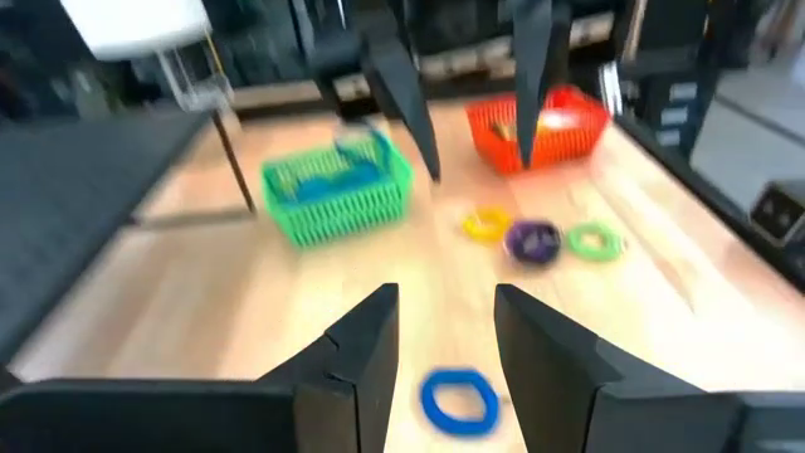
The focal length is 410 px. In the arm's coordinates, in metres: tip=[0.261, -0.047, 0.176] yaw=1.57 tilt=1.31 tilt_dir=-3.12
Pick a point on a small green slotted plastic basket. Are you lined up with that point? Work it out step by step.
Small green slotted plastic basket: pixel (342, 214)
Going straight down, the gripper lands: below the image
Error right in the image ≈ -0.093 m
Error up in the image ≈ 0.296 m
Image right, in the arm's axes = (cos(yaw), sin(yaw)) = (cos(1.57), sin(1.57)) = (0.001, 1.000)
Image up, in the arm's axes = (-sin(yaw), cos(yaw)) = (-1.000, 0.001)
Move = error right × image right + error up × image up = -0.093 × (0.001, 1.000) + 0.296 × (-1.000, 0.001) = (-0.296, -0.093) m
New position = tip + move = (0.261, -0.047) + (-0.296, -0.093) = (-0.035, -0.140) m
Distance to move = √((-0.296)² + (-0.093)²) = 0.310 m
Lined up (within 0.02 m)? 0.310 ≥ 0.02, so no
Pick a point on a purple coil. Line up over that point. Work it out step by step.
Purple coil: pixel (532, 237)
Going straight down, the gripper lands: below the image
Error right in the image ≈ 0.102 m
Error up in the image ≈ 0.253 m
Image right, in the arm's axes = (cos(yaw), sin(yaw)) = (cos(1.57), sin(1.57)) = (0.001, 1.000)
Image up, in the arm's axes = (-sin(yaw), cos(yaw)) = (-1.000, 0.001)
Move = error right × image right + error up × image up = 0.102 × (0.001, 1.000) + 0.253 × (-1.000, 0.001) = (-0.253, 0.102) m
New position = tip + move = (0.261, -0.047) + (-0.253, 0.102) = (0.008, 0.055) m
Distance to move = √((-0.253)² + 0.102²) = 0.273 m
Lined up to begin with (within 0.02 m)? 0.273 ≥ 0.02, so no
